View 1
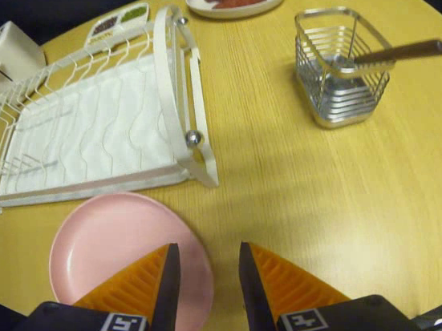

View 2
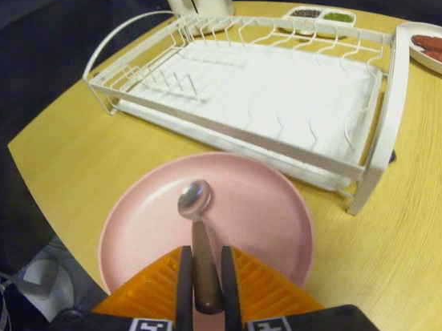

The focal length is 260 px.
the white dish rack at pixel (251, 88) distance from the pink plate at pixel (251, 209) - 8 in
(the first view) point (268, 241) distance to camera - 9 in
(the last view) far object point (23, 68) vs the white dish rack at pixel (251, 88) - point (23, 68)
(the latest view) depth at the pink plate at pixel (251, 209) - 9 in
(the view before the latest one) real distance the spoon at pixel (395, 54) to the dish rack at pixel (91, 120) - 15 in
